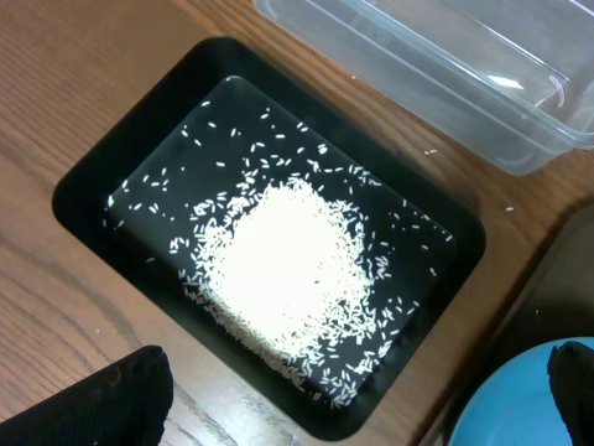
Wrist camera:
Q: From the tips of the fingers, how far forward along the approach axis is the black tray @ (222, 74)? (Unit: cm)
A: about 29.0 centimeters
Q: Right or left: which way to slide the gripper toward the black tray @ (222, 74)?
A: left
